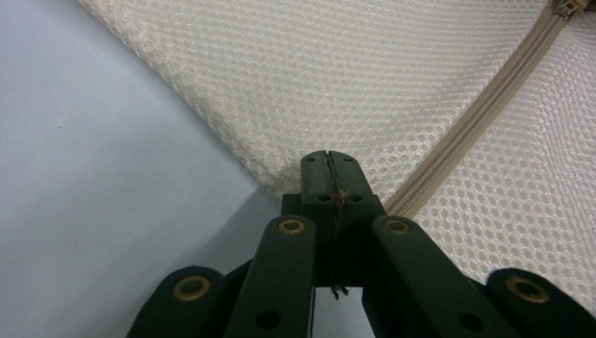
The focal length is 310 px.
(1) When you look at this photo, can you tell me which of the two, the zipper near (485, 106) or the spot at pixel (224, 114), is positioned farther away from the camera that took it? Tell me briefly.
Solution: The zipper near (485, 106) is more distant.
(2) Depth of the spot at pixel (360, 321) from the viewer? A rough figure will do. Tell me briefly.
Solution: Somewhere near 102 mm.
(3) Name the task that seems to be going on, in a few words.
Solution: handling a zippered mesh item
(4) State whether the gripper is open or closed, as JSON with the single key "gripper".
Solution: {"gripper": "closed"}
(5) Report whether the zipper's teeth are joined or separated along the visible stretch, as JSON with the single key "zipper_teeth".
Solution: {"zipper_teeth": "joined"}
